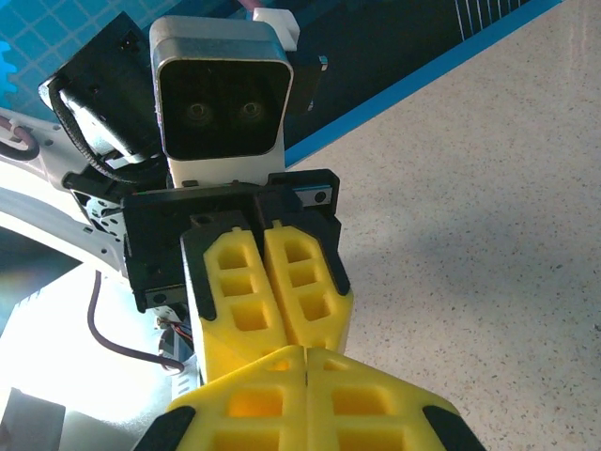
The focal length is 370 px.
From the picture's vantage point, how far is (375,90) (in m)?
0.71

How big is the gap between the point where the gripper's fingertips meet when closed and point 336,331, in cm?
2.9

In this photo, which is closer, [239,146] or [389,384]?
[389,384]

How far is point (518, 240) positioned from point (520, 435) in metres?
0.19

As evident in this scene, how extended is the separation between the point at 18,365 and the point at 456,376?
781mm

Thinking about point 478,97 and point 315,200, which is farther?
point 478,97

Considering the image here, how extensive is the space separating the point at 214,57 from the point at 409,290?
0.35m

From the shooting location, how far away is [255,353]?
0.358 ft

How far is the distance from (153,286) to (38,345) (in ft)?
2.38

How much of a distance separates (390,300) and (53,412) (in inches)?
20.76

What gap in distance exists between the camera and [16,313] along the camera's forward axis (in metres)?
0.82

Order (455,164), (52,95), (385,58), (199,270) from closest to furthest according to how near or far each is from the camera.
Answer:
(199,270) < (52,95) < (455,164) < (385,58)

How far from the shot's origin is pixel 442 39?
2.221 feet

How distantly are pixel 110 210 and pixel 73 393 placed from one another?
0.46 meters

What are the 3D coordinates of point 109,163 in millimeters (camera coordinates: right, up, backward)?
(-113, 39, -214)

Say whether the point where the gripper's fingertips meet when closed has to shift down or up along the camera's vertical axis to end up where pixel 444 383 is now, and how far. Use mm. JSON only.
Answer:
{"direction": "down", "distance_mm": 106}

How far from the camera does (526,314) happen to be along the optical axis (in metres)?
0.34

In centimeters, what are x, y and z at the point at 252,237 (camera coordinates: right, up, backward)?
(-1.8, -0.3, -13.7)

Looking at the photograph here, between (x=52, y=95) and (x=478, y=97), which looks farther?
(x=478, y=97)

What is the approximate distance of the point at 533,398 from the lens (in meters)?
0.29

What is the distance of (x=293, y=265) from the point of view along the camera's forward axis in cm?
13.3

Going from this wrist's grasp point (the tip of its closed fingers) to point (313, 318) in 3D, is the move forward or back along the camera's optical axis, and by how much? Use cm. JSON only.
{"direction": "forward", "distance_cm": 3.6}

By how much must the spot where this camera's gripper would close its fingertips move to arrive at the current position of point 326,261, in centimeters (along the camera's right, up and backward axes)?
(0.8, 2.3, -4.4)

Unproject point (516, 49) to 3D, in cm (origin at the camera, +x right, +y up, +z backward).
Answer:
(34.4, 28.8, -58.2)

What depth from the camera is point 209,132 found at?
13.8 cm

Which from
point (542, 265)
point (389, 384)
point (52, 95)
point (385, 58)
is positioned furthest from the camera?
point (385, 58)

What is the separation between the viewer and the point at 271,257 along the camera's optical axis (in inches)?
5.27
